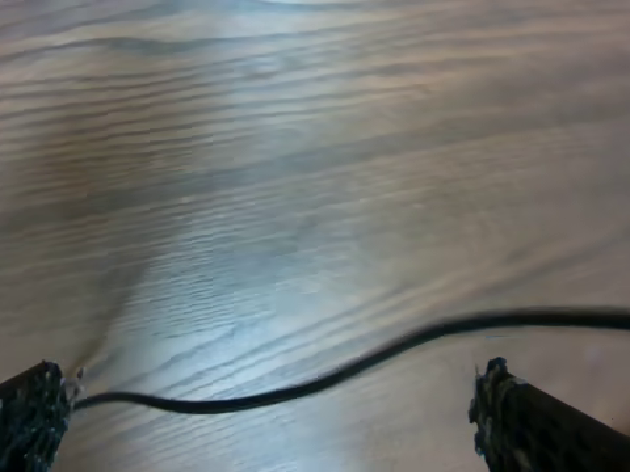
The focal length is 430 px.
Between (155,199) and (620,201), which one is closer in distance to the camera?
(155,199)

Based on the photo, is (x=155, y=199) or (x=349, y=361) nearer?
(x=155, y=199)

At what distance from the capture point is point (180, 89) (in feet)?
0.64

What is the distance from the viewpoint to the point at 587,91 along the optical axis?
25.2 centimetres

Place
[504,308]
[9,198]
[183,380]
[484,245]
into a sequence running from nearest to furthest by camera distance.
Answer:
[9,198] → [183,380] → [484,245] → [504,308]

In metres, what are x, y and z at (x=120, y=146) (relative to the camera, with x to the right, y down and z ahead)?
(-0.093, -0.043, 0.196)

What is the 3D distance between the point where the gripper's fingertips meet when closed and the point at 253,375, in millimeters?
179

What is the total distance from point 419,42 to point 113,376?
0.25 meters

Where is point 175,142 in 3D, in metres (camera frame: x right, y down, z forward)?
(-0.068, -0.046, 0.202)

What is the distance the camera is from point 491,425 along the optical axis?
0.10 metres

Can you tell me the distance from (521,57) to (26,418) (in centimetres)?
26.2

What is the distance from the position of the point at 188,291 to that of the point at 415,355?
0.16 meters

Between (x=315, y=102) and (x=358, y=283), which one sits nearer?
(x=315, y=102)

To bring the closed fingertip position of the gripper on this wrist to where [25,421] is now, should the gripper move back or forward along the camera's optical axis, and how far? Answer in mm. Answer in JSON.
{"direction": "back", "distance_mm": 18}

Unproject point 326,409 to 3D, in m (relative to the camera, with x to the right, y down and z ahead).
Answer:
(0.007, 0.117, 0.288)

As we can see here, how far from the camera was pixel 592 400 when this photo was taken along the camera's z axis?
13.99 inches

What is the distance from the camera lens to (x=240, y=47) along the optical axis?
0.641 ft

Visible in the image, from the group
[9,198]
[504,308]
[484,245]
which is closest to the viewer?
[9,198]

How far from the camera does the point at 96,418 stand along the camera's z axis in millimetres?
244

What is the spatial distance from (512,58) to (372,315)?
16.3cm

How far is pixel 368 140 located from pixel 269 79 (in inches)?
2.39

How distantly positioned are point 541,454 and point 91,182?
0.660ft

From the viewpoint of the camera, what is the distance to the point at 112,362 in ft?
0.77

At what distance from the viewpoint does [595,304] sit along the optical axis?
1.038 feet

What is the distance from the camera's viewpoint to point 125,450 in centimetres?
25.8

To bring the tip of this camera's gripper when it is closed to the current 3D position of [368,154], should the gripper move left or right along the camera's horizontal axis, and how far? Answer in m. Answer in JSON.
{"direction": "right", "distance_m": 0.037}

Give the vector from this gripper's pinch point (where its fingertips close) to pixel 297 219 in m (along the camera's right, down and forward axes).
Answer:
(-0.001, -0.043, 0.138)
